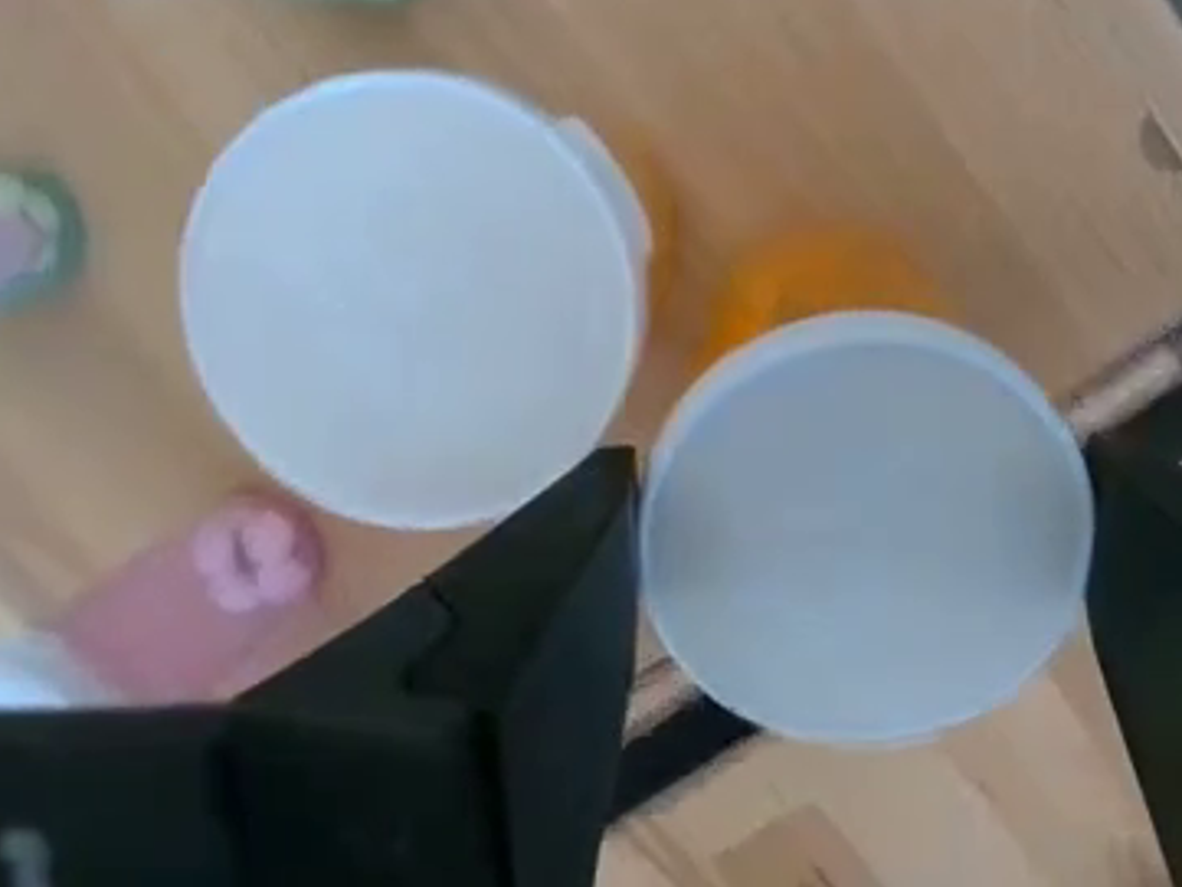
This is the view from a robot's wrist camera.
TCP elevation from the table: 20.6 cm
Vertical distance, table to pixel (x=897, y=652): 21.6 cm
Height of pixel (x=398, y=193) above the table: 21.4 cm
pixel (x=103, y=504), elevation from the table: 0.0 cm
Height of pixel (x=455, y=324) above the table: 21.5 cm
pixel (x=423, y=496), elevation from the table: 21.5 cm
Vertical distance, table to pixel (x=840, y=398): 21.6 cm
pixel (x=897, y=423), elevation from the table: 21.6 cm
